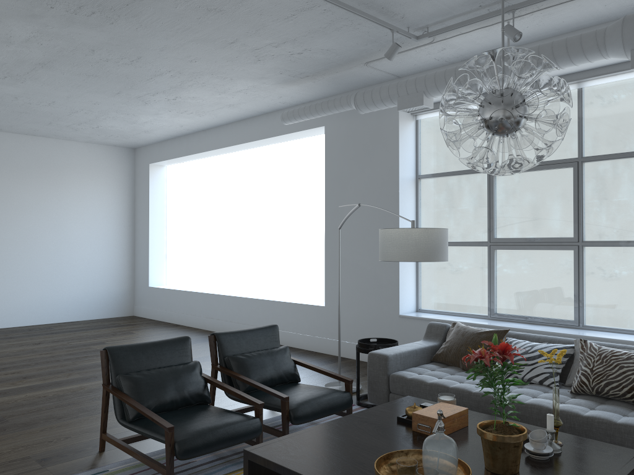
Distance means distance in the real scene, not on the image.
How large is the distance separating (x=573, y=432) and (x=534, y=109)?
6.61 feet

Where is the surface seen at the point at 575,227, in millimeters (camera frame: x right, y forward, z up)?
(2382, 5061, 88)

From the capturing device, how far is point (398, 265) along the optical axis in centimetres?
610

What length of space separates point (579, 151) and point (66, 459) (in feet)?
15.8

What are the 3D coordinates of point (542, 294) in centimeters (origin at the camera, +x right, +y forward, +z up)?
(714, 1743, -180)

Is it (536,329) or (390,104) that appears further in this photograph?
(390,104)

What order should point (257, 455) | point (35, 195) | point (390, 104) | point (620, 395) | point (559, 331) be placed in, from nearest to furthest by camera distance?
point (257, 455)
point (620, 395)
point (559, 331)
point (390, 104)
point (35, 195)

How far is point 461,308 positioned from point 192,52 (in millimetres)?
12444

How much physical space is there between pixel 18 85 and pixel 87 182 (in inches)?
147

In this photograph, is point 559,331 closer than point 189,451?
No

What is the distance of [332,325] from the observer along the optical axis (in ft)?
22.4

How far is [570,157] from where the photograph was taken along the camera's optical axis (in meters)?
18.4

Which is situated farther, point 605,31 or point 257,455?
point 605,31

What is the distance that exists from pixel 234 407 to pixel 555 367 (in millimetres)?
2532

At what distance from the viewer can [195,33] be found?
4.83 metres

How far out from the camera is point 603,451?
100 inches

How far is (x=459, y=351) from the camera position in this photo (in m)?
4.30

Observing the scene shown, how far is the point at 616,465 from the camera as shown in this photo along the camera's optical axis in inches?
94.2

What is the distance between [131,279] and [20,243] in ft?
6.84

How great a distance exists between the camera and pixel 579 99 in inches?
199

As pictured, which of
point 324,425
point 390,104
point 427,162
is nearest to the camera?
point 324,425

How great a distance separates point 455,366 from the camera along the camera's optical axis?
4.33 metres

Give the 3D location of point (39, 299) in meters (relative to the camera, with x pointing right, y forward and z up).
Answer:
(-4.75, 9.39, -1.05)
